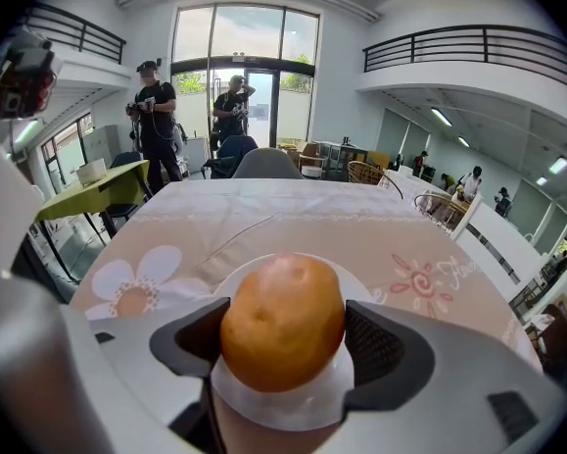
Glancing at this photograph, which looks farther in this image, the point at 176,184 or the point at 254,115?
the point at 254,115

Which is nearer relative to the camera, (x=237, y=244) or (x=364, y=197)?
(x=237, y=244)

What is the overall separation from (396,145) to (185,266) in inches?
242.61

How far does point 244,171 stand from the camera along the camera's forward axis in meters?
0.766

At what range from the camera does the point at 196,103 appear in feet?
8.711

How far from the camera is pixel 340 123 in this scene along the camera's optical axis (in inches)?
132.51

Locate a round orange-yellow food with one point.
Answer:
(281, 320)

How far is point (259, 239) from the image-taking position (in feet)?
0.656

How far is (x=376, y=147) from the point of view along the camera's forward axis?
3.898 m

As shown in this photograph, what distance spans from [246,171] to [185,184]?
0.467m

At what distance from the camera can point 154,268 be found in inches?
5.63

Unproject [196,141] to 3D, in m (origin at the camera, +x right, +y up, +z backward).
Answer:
(-1.962, 1.911, -2.801)

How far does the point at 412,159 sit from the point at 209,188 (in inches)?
271.22

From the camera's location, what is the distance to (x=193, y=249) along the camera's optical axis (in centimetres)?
17.4

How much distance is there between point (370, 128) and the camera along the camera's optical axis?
353.3 cm

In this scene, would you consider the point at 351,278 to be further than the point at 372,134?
No

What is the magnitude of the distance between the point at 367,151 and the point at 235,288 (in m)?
3.427

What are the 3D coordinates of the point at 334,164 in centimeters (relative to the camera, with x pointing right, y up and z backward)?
(108.7, 135.5, -294.3)

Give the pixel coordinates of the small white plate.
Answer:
(287, 414)
